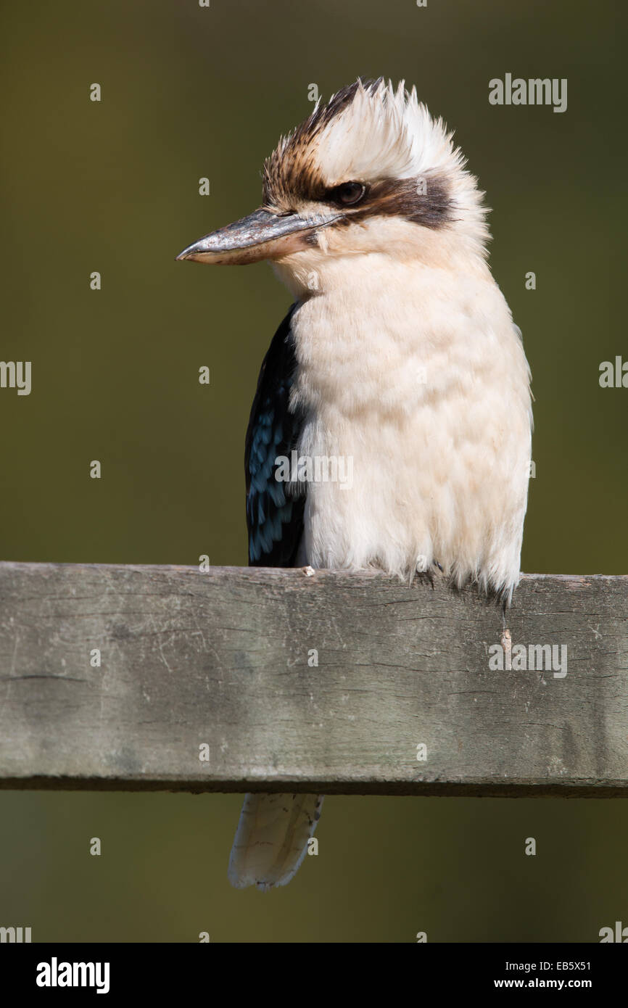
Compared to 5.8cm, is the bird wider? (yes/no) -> Yes.
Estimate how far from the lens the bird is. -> About 84.7cm from the camera.
